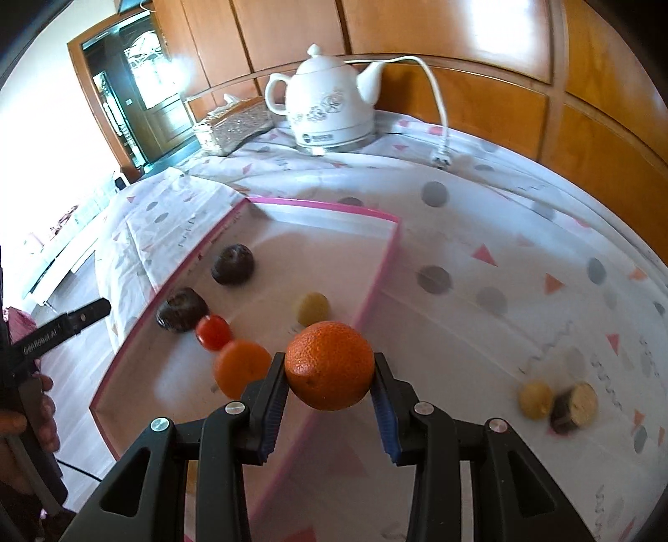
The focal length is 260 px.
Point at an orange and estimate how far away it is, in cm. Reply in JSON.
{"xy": [329, 365], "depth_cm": 9.4}
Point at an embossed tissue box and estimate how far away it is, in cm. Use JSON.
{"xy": [234, 127], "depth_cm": 46.5}
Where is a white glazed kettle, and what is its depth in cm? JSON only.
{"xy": [330, 104], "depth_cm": 30.6}
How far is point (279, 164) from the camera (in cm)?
36.6
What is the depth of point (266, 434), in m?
0.070
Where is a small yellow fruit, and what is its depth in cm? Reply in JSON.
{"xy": [535, 399], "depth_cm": 11.4}
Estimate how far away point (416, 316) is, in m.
0.183
